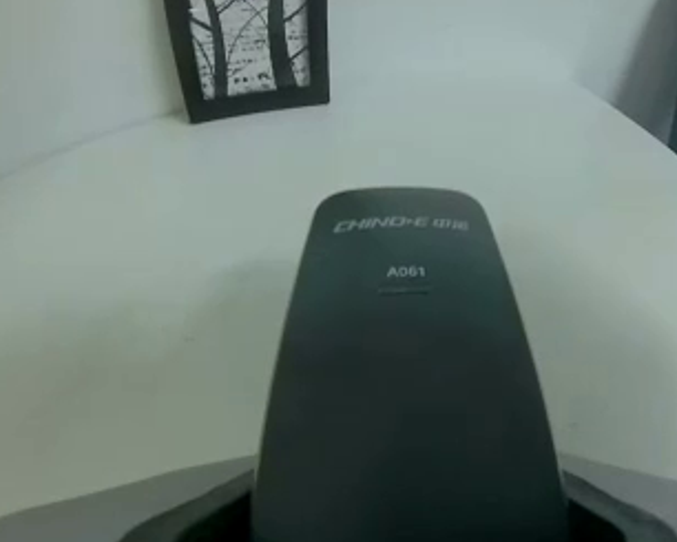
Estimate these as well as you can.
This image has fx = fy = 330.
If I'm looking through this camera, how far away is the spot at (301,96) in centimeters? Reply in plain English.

That's 25.5cm.

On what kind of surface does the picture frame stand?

A plain white surface

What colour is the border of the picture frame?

The border of the picture frame is black.

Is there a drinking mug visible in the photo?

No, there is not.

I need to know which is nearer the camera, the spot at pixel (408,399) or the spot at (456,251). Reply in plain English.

The spot at pixel (408,399) is nearer.

